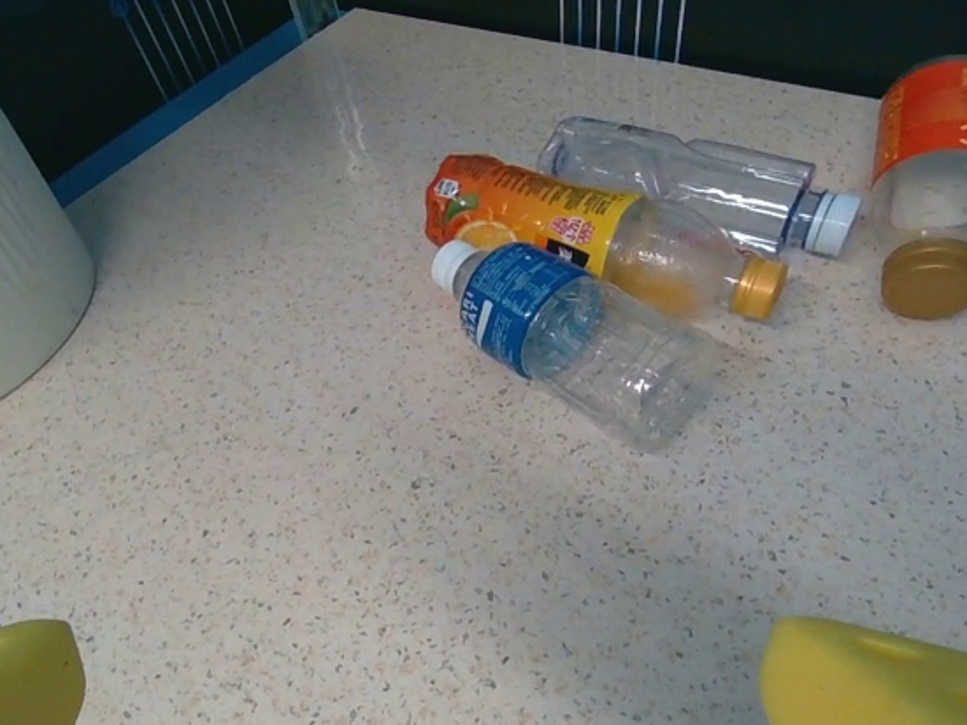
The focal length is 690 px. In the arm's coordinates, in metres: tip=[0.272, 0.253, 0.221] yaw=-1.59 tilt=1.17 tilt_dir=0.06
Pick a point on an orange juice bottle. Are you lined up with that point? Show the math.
Orange juice bottle: at (657, 250)
Where the gripper would land if it went straight down: below the picture
Offset right in the picture ≈ 0.101 m
Offset up in the picture ≈ 0.252 m
Picture right, in the arm's axes = (cos(yaw), sin(yaw)) = (cos(-1.59), sin(-1.59)) = (-0.019, -1.000)
Picture up, in the arm's axes = (-sin(yaw), cos(yaw)) = (1.000, -0.019)
Move = offset right · picture right + offset up · picture up = 0.101 · (-0.019, -1.000) + 0.252 · (1.000, -0.019) = (0.250, -0.106) m
Goal = tip + move = (0.272, 0.253) + (0.250, -0.106) = (0.522, 0.147) m
Distance to move = √(0.250² + (-0.106)²) = 0.272 m
Lined up (within 0.02 m)? 0.272 ≥ 0.02, so no
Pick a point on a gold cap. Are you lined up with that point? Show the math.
Gold cap: at (925, 269)
Where the gripper would land if it went straight down: below the picture
Offset right in the picture ≈ 0.221 m
Offset up in the picture ≈ 0.225 m
Picture right, in the arm's axes = (cos(yaw), sin(yaw)) = (cos(-1.59), sin(-1.59)) = (-0.019, -1.000)
Picture up, in the arm's axes = (-sin(yaw), cos(yaw)) = (1.000, -0.019)
Move = offset right · picture right + offset up · picture up = 0.221 · (-0.019, -1.000) + 0.225 · (1.000, -0.019) = (0.221, -0.225) m
Goal = tip + move = (0.272, 0.253) + (0.221, -0.225) = (0.493, 0.028) m
Distance to move = √(0.221² + (-0.225)²) = 0.315 m
Lined up (within 0.02 m)? 0.315 ≥ 0.02, so no
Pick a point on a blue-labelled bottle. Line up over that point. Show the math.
Blue-labelled bottle: at (629, 366)
Where the gripper would land if it went straight down: below the picture
Offset right in the picture ≈ 0.073 m
Offset up in the picture ≈ 0.182 m
Picture right, in the arm's axes = (cos(yaw), sin(yaw)) = (cos(-1.59), sin(-1.59)) = (-0.019, -1.000)
Picture up, in the arm's axes = (-sin(yaw), cos(yaw)) = (1.000, -0.019)
Move = offset right · picture right + offset up · picture up = 0.073 · (-0.019, -1.000) + 0.182 · (1.000, -0.019) = (0.181, -0.076) m
Goal = tip + move = (0.272, 0.253) + (0.181, -0.076) = (0.453, 0.177) m
Distance to move = √(0.181² + (-0.076)²) = 0.196 m
Lined up to begin with (within 0.02 m)? 0.196 ≥ 0.02, so no
